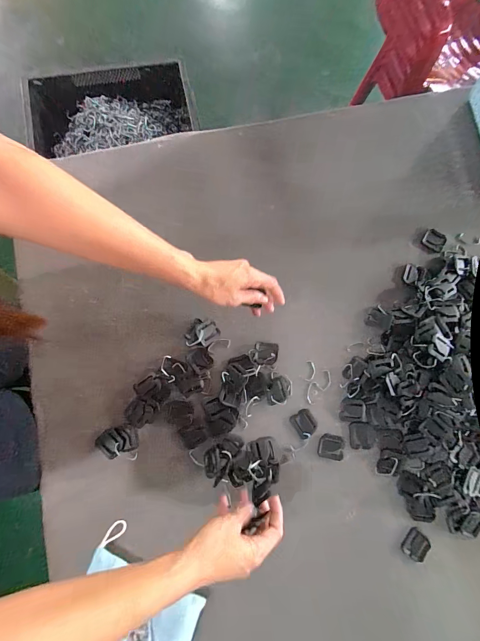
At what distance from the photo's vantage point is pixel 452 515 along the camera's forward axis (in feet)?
1.508

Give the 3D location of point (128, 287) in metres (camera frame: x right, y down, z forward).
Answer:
(-0.184, -0.054, 0.513)

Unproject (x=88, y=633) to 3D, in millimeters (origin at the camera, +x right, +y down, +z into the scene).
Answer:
(-116, 239, 237)

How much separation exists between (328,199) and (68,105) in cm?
61.8

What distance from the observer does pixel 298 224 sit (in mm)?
540

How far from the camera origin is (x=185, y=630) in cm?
41.6

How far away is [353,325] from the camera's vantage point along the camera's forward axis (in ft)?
1.720

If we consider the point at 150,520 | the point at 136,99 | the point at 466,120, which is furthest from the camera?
the point at 136,99

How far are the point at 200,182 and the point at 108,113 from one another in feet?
0.954

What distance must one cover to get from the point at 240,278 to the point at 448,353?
1.155ft

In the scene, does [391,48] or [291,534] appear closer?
[291,534]

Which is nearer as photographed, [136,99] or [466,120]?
[466,120]

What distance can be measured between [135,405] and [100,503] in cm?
14.7

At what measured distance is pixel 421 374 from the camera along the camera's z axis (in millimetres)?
490

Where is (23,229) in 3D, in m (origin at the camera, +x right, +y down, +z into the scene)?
(-0.192, -0.081, 0.276)

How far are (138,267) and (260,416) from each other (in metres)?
0.290

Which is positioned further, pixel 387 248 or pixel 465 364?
pixel 387 248

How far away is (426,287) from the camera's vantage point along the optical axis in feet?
1.709

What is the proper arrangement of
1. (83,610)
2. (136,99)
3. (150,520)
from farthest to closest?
(136,99)
(150,520)
(83,610)

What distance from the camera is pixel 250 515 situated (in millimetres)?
383

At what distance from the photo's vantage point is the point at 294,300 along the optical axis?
0.536 metres

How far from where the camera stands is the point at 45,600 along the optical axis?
0.802 feet

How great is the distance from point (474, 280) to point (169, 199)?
1.798 ft
